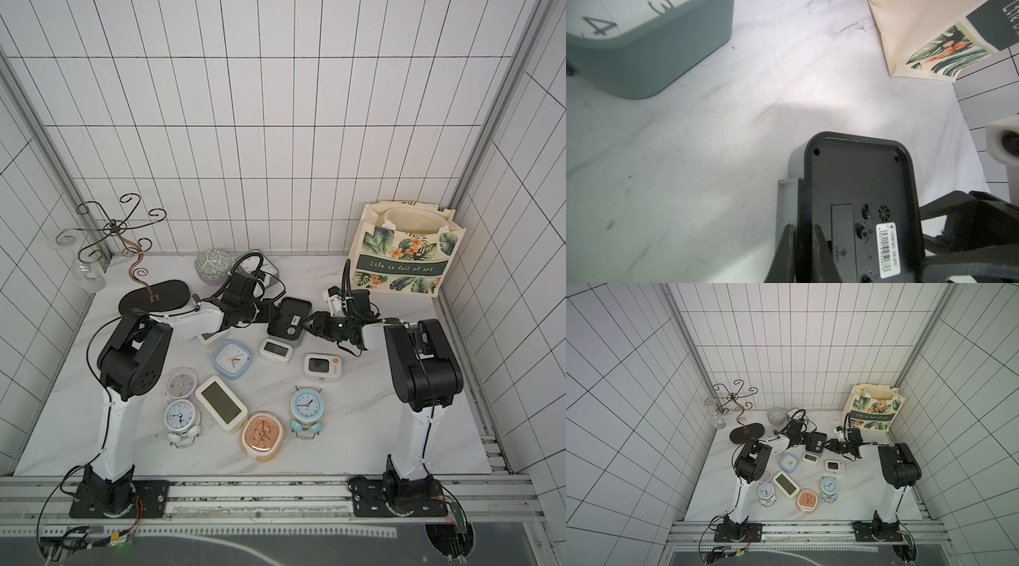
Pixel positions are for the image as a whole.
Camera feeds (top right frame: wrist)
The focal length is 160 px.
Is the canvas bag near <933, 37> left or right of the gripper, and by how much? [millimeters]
172 mm to the right

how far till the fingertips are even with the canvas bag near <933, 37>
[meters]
around 0.18 m

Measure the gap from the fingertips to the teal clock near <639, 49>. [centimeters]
around 12 cm

